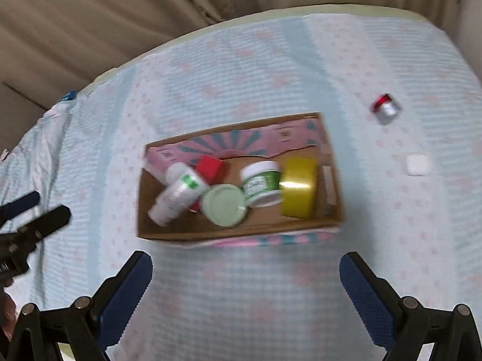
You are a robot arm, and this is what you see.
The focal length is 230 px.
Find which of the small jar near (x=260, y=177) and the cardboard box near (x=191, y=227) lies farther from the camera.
cardboard box
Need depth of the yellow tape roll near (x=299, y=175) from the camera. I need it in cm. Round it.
29
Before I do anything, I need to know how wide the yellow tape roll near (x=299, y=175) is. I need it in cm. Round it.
5
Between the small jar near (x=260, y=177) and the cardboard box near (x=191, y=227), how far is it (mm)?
171
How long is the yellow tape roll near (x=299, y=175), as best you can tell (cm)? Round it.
8
